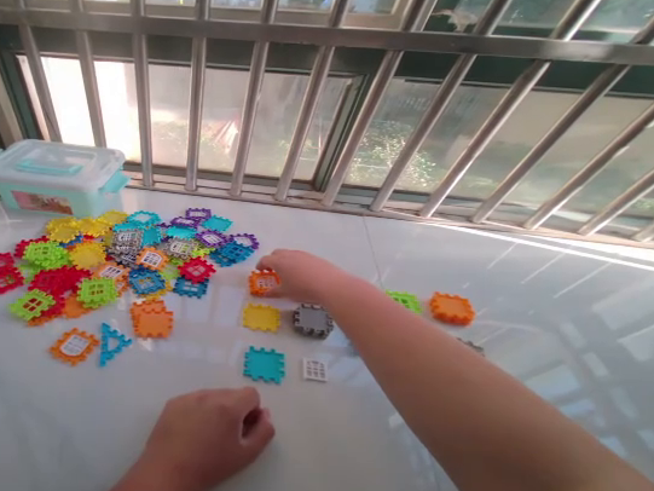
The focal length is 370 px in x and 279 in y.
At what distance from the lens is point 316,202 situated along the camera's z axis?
2.770 feet

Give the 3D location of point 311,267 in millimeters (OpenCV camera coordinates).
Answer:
(-22, 36, 484)

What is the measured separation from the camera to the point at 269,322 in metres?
0.568

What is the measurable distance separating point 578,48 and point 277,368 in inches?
27.18

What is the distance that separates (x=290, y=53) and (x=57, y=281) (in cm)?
62.1

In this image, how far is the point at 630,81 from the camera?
1.151 m

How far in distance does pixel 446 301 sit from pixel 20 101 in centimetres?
95.2

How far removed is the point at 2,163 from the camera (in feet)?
1.749

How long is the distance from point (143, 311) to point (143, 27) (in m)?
0.571

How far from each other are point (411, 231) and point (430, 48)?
19.39 inches

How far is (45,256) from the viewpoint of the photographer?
0.521m

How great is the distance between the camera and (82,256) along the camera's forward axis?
544 mm

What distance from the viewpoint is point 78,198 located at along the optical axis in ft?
1.918

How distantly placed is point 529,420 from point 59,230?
662 millimetres

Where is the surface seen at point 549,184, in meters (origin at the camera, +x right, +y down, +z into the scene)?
(0.484, -0.196, 1.069)

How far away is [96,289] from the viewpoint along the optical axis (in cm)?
50.7

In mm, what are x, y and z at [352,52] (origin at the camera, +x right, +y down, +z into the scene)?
(44, -418, 621)

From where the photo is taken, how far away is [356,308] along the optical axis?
1.420 ft
